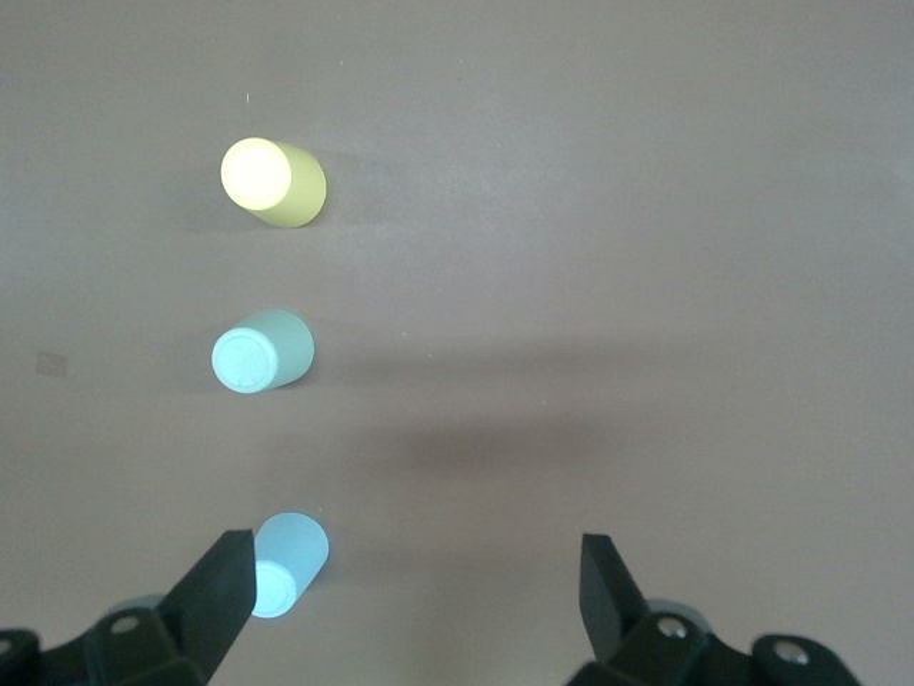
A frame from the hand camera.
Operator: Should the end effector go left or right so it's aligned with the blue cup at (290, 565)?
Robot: left
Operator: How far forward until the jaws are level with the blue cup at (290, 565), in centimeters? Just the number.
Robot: 32.3
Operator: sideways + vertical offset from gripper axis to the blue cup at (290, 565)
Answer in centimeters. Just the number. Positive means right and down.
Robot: (-14.2, 18.0)
